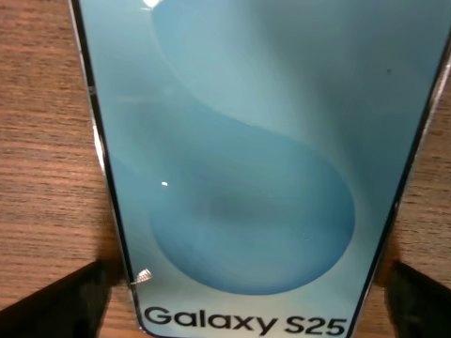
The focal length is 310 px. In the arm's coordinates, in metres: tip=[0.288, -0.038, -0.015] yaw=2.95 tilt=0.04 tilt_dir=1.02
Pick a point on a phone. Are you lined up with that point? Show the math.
Phone: pixel (252, 141)
Going straight down, the gripper lands at: (249, 278)
Error right in the picture ≈ 0.001 m
Error up in the picture ≈ 0.047 m
Picture right, in the arm's axes = (cos(yaw), sin(yaw)) = (cos(2.95), sin(2.95)) = (-0.982, 0.190)
Picture up, in the arm's axes = (-sin(yaw), cos(yaw)) = (-0.190, -0.982)
Move = error right * picture right + error up * picture up = 0.001 * (-0.982, 0.190) + 0.047 * (-0.190, -0.982) = (-0.010, -0.046) m
Target = tip + move = (0.288, -0.038) + (-0.010, -0.046) = (0.278, -0.084) m
Length of the move = sqrt((-0.010)^2 + (-0.046)^2) = 0.047 m
Lined up (within 0.02 m)? 0.047 >= 0.02, so no
